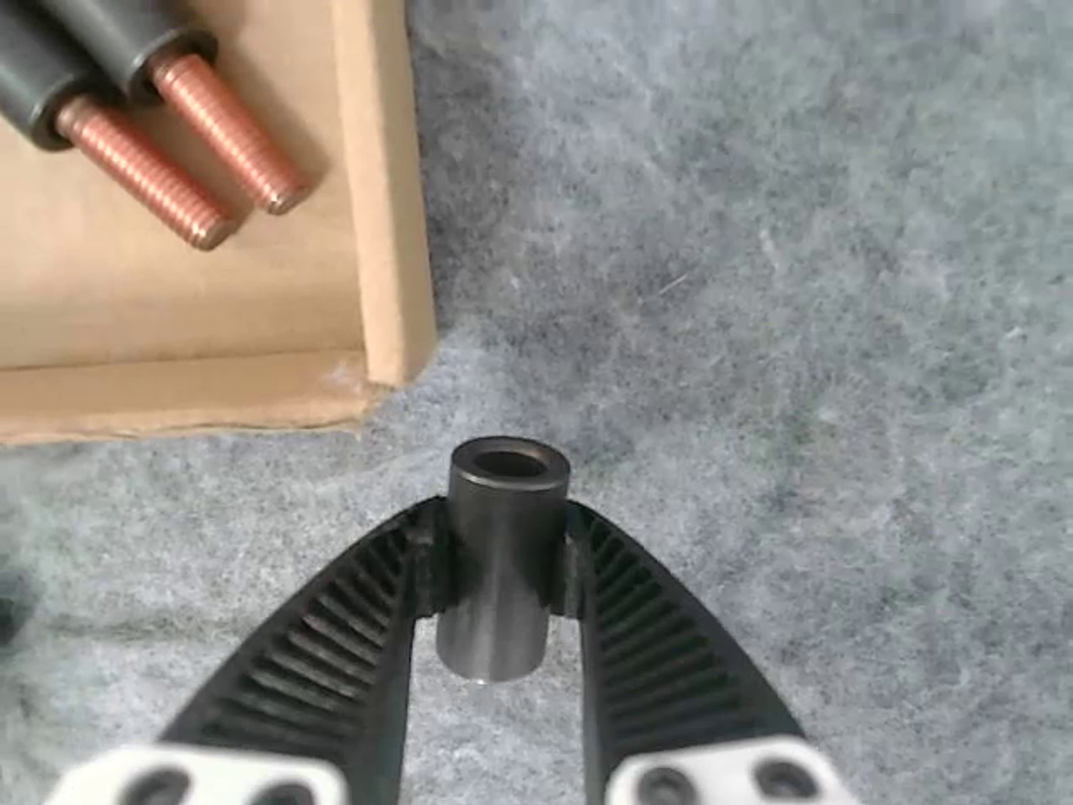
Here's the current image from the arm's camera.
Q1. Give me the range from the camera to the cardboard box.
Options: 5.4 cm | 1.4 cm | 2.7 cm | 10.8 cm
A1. 10.8 cm

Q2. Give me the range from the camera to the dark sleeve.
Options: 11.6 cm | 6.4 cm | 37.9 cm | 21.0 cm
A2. 11.6 cm

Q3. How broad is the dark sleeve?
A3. 1.7 cm

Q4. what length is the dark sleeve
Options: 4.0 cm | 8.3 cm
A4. 4.0 cm

